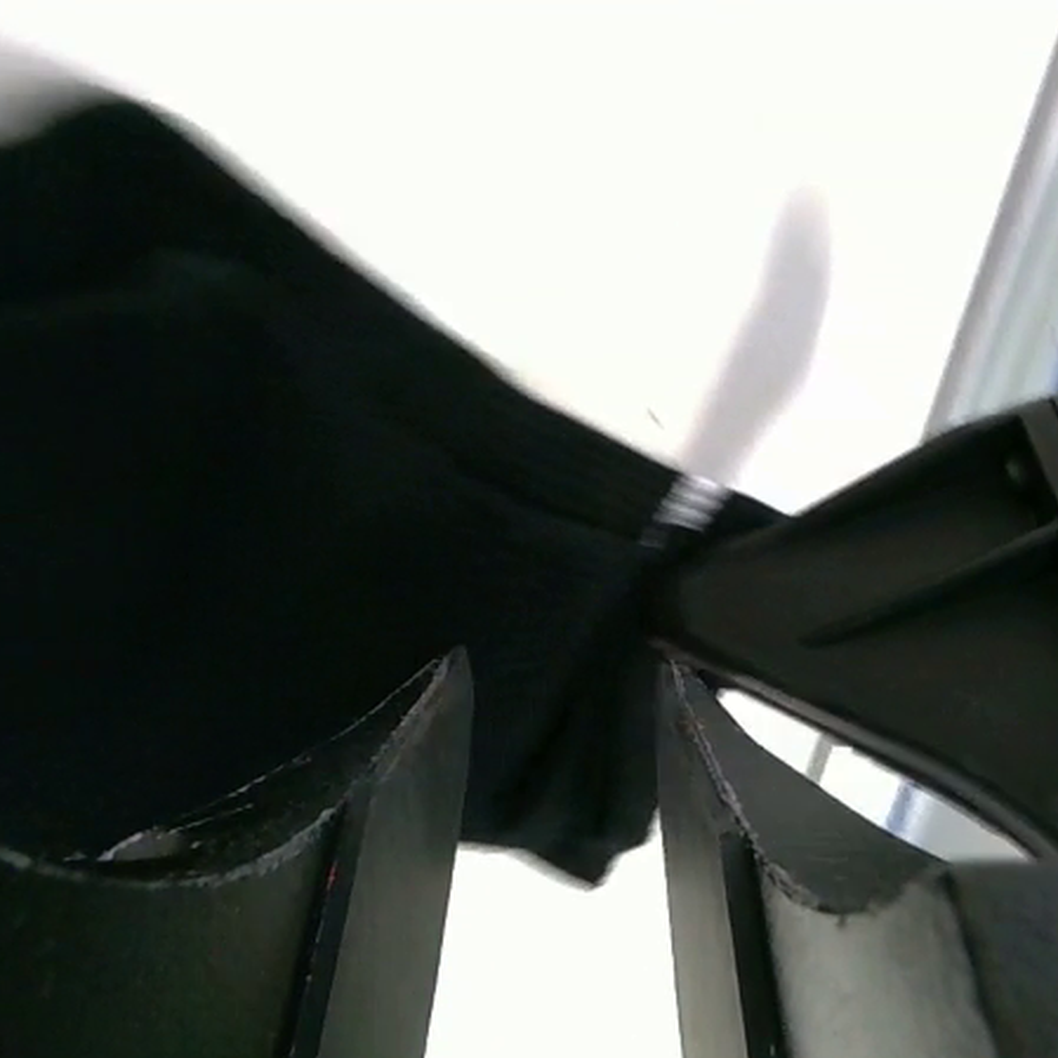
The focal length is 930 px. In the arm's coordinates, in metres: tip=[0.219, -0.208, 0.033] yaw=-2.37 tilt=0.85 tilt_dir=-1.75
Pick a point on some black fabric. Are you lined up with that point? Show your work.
Black fabric: pixel (187, 493)
Going straight down, the gripper lands at: (466, 621)
Offset right in the image ~ -0.044 m
Offset up in the image ~ 0.034 m
Image right, in the arm's axes = (cos(yaw), sin(yaw)) = (cos(-2.37), sin(-2.37)) = (-0.717, -0.697)
Image up, in the arm's axes = (-sin(yaw), cos(yaw)) = (0.697, -0.717)
Move = offset right * image right + offset up * image up = -0.044 * (-0.717, -0.697) + 0.034 * (0.697, -0.717) = (0.055, 0.006) m
Target = tip + move = (0.219, -0.208) + (0.055, 0.006) = (0.274, -0.202) m
Distance to move = sqrt(0.055**2 + 0.006**2) = 0.055 m
Lined up (within 0.02 m)? 0.055 >= 0.02, so no
